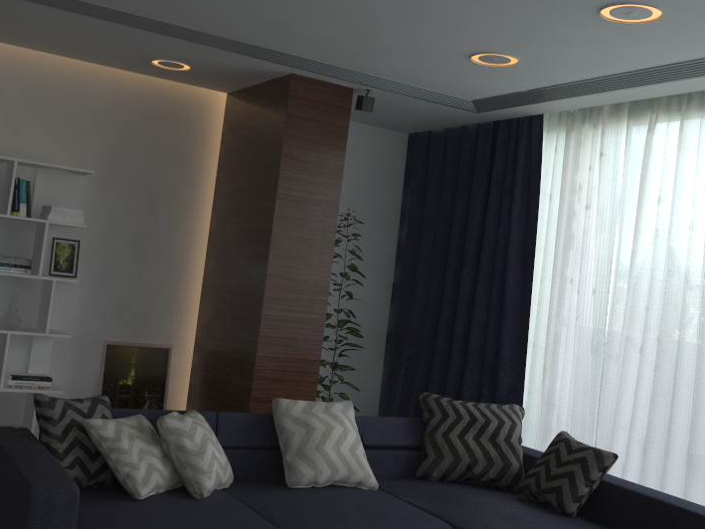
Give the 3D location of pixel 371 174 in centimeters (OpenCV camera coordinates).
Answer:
(15, -72, 698)

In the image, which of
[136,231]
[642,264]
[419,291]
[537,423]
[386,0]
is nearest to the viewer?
[386,0]

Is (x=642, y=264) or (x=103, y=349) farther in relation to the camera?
(x=103, y=349)

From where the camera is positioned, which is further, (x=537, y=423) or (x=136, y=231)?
(x=136, y=231)

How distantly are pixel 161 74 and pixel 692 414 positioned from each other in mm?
3907

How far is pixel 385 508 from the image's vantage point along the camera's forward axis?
4.02m

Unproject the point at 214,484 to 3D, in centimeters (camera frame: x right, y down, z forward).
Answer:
(-60, 95, 383)

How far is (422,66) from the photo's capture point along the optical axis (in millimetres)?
4883

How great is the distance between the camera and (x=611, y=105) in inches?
213

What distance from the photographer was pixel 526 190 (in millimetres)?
5942

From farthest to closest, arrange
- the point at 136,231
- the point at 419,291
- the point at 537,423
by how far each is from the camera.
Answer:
1. the point at 419,291
2. the point at 136,231
3. the point at 537,423

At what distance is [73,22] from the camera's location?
479 cm

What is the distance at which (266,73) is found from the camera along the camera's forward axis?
217 inches

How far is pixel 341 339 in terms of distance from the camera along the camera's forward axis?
21.0 feet

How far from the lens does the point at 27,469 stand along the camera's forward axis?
3160 millimetres

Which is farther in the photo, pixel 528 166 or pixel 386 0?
pixel 528 166

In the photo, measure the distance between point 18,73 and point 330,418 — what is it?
3.19 m

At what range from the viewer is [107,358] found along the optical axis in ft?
19.9

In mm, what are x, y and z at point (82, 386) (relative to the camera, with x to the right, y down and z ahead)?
(-1850, 831, 6011)

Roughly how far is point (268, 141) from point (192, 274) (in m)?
1.33

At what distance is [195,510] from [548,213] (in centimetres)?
320

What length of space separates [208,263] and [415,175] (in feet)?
5.99

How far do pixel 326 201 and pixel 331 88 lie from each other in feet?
2.36
